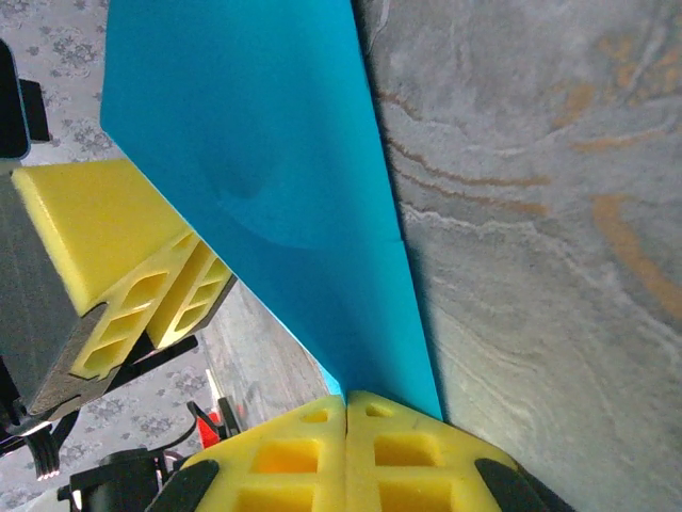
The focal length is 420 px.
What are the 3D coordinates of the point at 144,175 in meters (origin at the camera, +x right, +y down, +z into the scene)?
(-0.043, -0.018, 0.090)

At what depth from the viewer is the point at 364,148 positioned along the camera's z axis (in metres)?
0.079

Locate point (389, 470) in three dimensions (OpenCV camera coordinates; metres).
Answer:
(0.007, 0.031, 0.061)

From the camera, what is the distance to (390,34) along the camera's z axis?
71 millimetres

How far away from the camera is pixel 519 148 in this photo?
0.170 feet

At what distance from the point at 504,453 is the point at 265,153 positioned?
0.070m

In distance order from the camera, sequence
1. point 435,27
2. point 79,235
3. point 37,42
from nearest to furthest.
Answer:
point 435,27 < point 79,235 < point 37,42

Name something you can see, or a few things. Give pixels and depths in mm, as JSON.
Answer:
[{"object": "paper", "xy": [277, 160], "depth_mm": 86}]

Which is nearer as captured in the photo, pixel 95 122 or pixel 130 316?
pixel 130 316

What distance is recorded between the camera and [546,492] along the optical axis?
0.058 m

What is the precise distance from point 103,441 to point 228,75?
735mm

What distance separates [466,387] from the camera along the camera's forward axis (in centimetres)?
7.1

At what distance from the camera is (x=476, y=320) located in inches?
2.56

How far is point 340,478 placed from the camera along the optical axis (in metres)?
0.060

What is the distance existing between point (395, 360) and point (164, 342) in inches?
3.40

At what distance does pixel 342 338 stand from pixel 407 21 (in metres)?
0.059

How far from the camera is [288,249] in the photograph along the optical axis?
0.288ft

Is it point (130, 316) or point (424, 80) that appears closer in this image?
point (424, 80)
